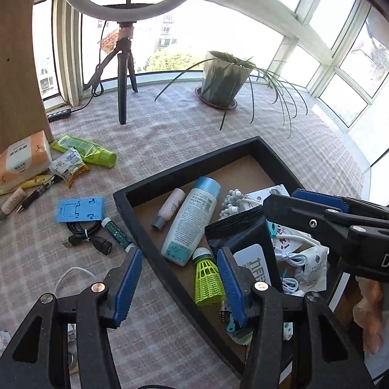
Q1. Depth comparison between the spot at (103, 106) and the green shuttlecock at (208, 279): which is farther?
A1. spot at (103, 106)

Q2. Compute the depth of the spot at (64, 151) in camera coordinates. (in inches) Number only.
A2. 10.8

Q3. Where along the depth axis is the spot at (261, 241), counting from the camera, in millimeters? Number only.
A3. 193

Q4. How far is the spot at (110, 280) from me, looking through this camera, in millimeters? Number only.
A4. 78

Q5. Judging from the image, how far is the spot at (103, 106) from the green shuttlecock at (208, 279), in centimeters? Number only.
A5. 43.0

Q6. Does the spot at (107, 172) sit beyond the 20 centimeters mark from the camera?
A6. yes

